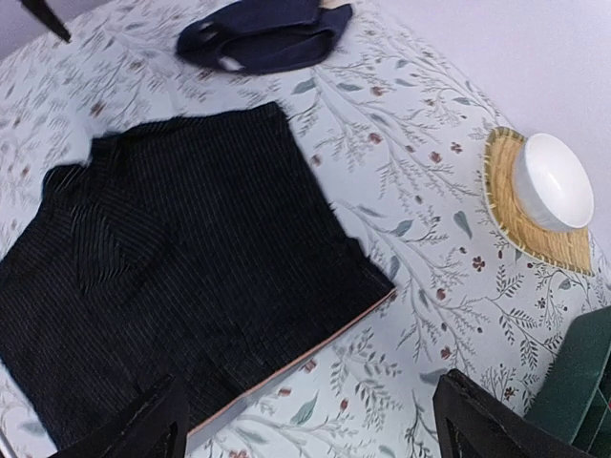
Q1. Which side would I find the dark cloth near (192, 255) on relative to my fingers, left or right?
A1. Left, that's it.

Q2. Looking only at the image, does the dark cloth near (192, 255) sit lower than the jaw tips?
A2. No.

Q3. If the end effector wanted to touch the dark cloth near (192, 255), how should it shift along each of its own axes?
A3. The gripper should go 3.7 inches left, 1.6 inches down and 6.1 inches forward.

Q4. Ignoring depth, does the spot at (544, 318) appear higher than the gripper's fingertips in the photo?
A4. Yes.

